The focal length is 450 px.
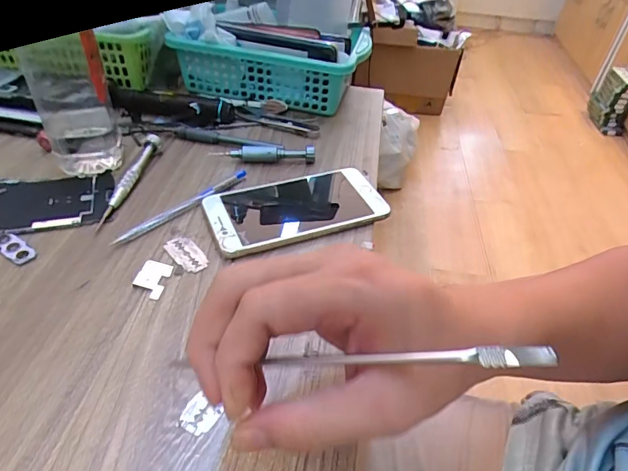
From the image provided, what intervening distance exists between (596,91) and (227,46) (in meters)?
2.224

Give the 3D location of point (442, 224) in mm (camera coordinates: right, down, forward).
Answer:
(447, -38, 1564)

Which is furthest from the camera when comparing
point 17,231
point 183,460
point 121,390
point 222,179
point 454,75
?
point 454,75

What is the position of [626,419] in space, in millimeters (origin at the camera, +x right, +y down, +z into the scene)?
(240, 142, 344)

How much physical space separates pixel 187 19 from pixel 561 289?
48.6 cm

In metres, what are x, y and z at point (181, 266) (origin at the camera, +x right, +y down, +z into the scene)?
(-0.102, 0.024, 0.346)

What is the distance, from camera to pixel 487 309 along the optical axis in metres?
0.230

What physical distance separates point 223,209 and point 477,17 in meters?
2.676

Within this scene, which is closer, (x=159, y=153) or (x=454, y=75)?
(x=159, y=153)

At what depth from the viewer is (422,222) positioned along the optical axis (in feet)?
5.154

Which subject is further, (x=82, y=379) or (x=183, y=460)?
(x=82, y=379)

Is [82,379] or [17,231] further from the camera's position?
[17,231]

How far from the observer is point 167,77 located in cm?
59.8

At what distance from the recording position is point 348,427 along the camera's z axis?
7.32 inches

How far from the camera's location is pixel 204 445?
248mm

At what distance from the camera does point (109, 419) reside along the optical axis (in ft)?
0.839

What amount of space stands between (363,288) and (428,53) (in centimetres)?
222.0

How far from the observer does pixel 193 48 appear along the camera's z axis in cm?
52.1

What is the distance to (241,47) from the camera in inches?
20.15

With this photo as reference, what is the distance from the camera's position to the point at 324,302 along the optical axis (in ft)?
0.611

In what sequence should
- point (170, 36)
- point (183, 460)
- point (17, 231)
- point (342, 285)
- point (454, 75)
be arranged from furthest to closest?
point (454, 75) > point (170, 36) > point (17, 231) > point (183, 460) > point (342, 285)

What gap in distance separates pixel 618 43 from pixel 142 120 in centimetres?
230.2

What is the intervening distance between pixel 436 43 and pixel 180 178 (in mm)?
2040
